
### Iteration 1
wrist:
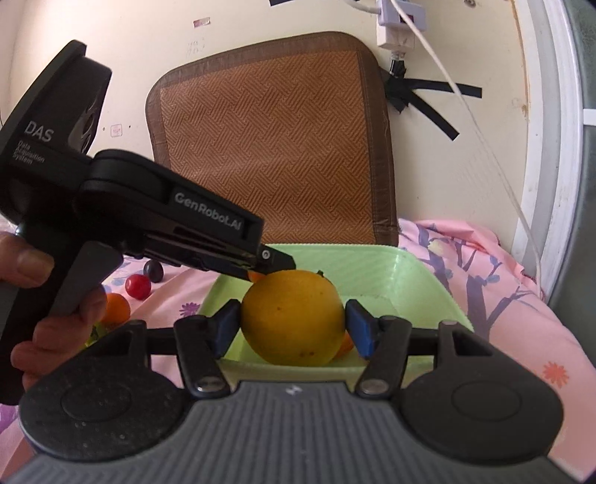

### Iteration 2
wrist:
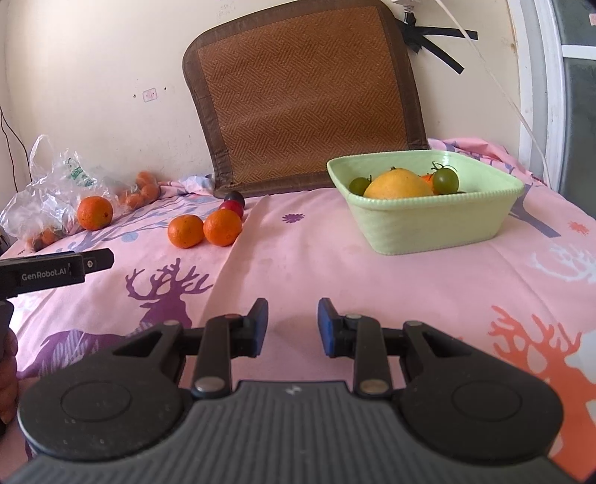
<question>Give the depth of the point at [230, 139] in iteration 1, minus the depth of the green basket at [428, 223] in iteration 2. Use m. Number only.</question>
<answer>0.209</answer>
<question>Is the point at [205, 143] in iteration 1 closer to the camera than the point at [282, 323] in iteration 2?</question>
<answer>no</answer>
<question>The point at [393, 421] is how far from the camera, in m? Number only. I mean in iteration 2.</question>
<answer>0.044</answer>
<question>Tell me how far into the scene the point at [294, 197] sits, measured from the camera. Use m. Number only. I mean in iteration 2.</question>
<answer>0.367</answer>
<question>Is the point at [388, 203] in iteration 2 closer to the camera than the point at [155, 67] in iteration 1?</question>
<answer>yes</answer>
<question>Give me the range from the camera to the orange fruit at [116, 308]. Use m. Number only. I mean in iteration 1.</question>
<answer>0.209</answer>
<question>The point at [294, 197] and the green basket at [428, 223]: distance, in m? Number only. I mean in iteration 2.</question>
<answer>0.209</answer>
